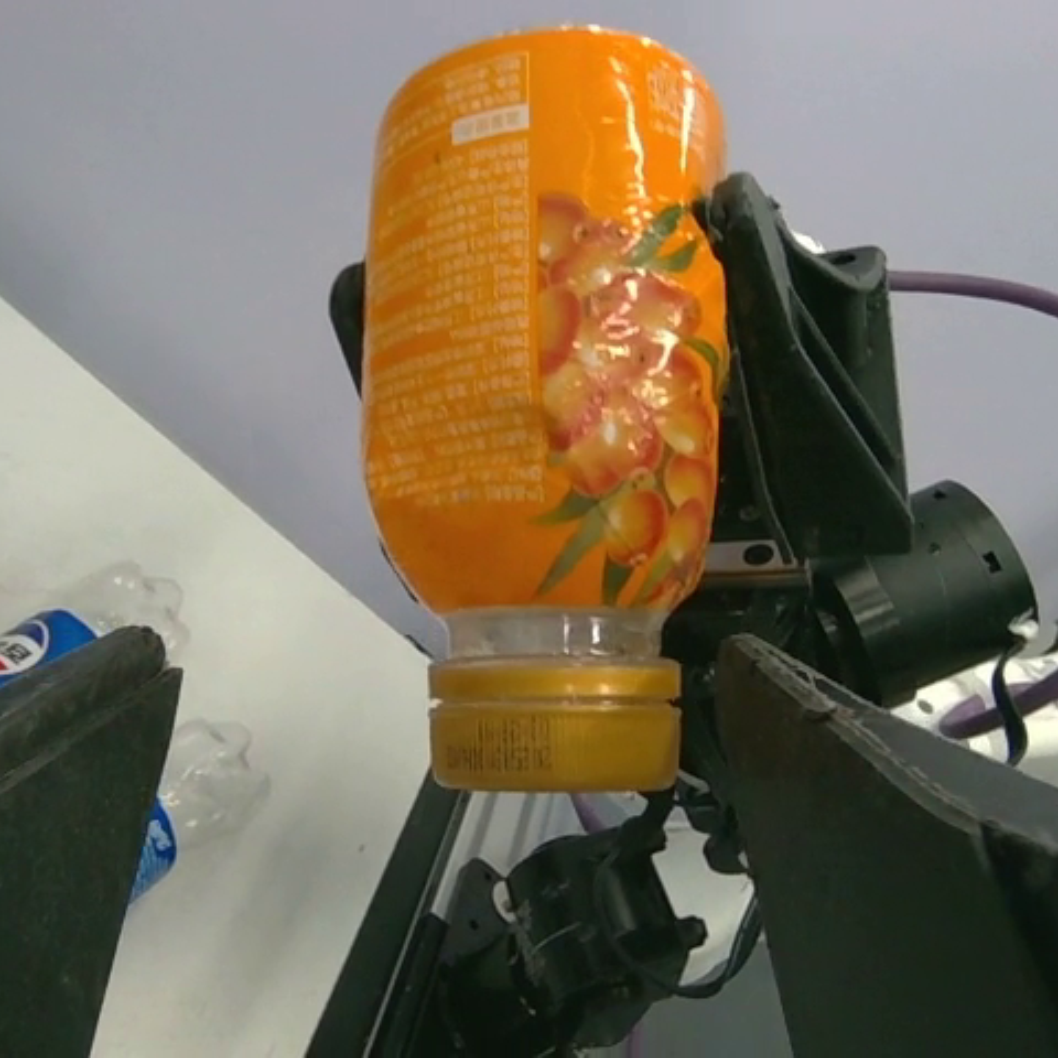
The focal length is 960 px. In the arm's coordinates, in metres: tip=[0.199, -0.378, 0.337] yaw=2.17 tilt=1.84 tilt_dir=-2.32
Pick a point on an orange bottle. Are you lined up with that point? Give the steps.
Orange bottle: pixel (543, 276)
Going straight down, the gripper lands at: (438, 649)
Offset right in the image ~ -0.021 m, ignoring height (the point only appears right of the landing spot because of the viewpoint)
Offset up in the image ~ 0.022 m
Image right, in the arm's axes = (cos(yaw), sin(yaw)) = (cos(2.17), sin(2.17)) = (-0.564, 0.826)
Image up, in the arm's axes = (-sin(yaw), cos(yaw)) = (-0.826, -0.564)
Move = offset right * image right + offset up * image up = -0.021 * (-0.564, 0.826) + 0.022 * (-0.826, -0.564) = (-0.006, -0.030) m
Goal = tip + move = (0.199, -0.378) + (-0.006, -0.030) = (0.193, -0.408) m
Distance to move = sqrt((-0.006)**2 + (-0.030)**2) = 0.031 m
Lined up (within 0.02 m)? 0.031 >= 0.02, so no
